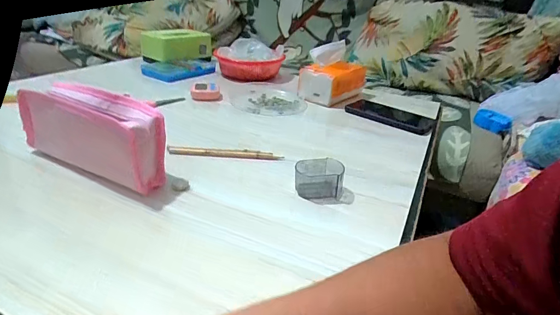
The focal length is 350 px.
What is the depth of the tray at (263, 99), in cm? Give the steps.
Opposite edges: (230, 97), (307, 104)
Real span ≈ 16.0 cm
Apparent span = √((307 - 230)² + (104 - 97)²) = 77 px
Distance from the camera = focal length × real span / apparent span = 350 × 16.0 / 77 = 72.7 cm
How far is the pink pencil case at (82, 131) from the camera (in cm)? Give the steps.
Opposite edges: (17, 95), (164, 157)
Real span ≈ 19.2 cm
Apparent span = √((164 - 17)² + (157 - 95)²) = 160 px
Distance from the camera = focal length × real span / apparent span = 350 × 19.2 / 160 = 42.0 cm
